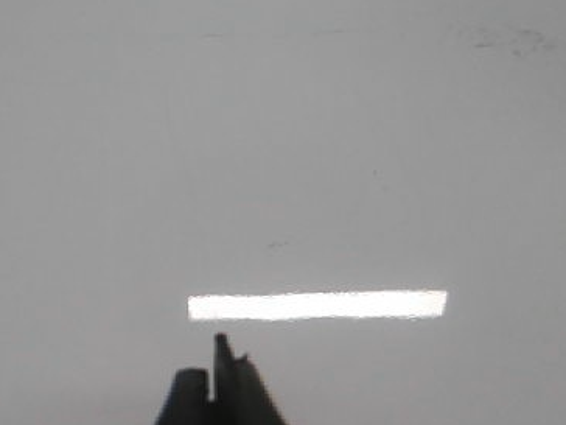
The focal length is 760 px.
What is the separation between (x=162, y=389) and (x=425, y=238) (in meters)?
0.128

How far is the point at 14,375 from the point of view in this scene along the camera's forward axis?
320 millimetres

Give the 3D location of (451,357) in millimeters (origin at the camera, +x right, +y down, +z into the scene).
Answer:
(69, 59, 321)

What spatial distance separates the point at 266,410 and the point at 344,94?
25.1cm

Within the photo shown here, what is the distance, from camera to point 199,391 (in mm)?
103

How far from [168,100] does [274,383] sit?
0.427 feet

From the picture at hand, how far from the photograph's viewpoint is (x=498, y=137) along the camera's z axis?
0.334m

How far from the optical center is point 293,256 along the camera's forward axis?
32.6cm

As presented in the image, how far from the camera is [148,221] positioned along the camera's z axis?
1.072 ft

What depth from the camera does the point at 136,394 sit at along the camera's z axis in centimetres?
31.8

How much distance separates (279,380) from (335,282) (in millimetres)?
47

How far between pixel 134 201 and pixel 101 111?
0.141ft

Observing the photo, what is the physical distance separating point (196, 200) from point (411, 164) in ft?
0.305

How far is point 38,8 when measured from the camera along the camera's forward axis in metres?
0.335

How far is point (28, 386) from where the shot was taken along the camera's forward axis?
0.319m

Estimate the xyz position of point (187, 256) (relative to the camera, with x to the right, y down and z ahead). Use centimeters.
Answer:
(-4.1, 1.9, 32.6)

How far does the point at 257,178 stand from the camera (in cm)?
32.9

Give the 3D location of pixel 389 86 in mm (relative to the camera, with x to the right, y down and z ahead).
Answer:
(46, -54, 335)
